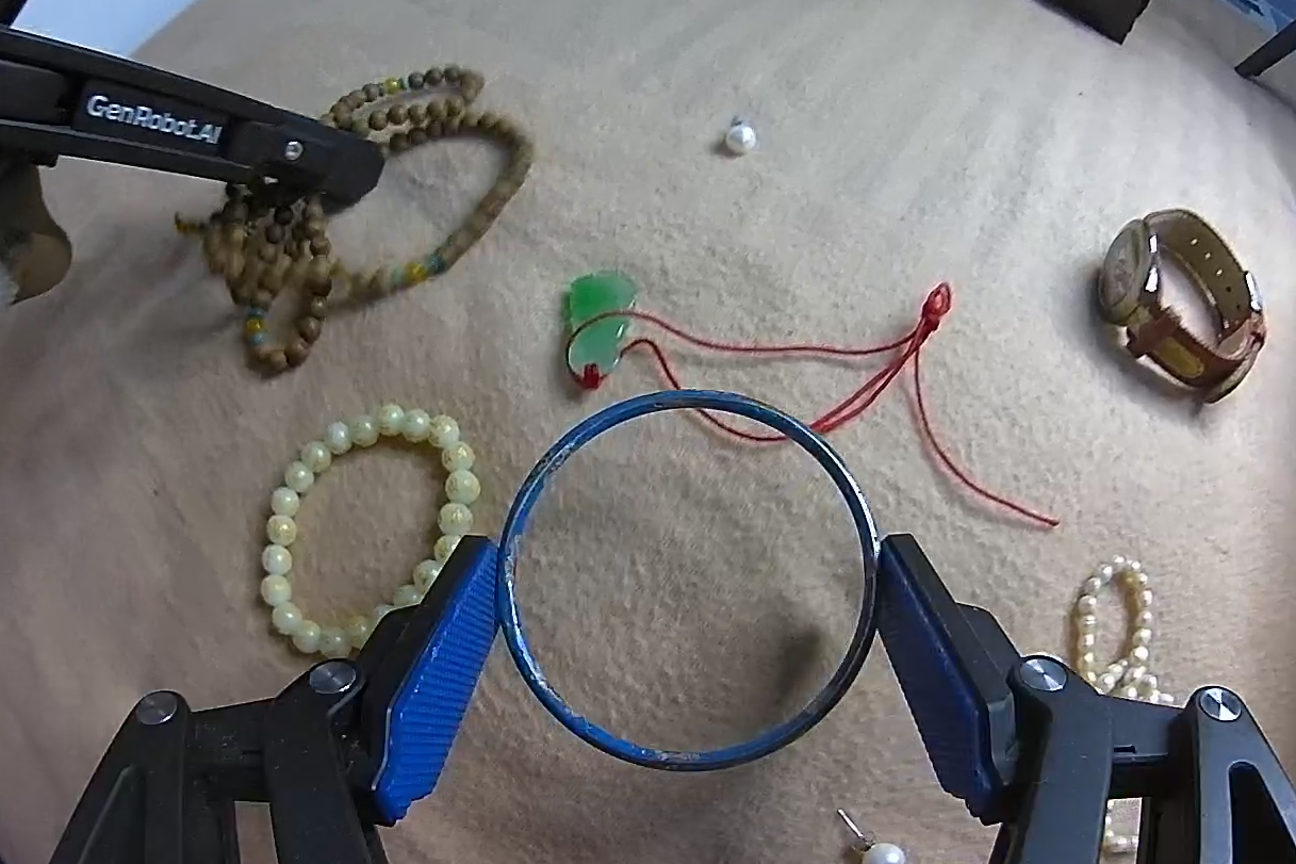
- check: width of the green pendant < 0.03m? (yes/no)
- yes
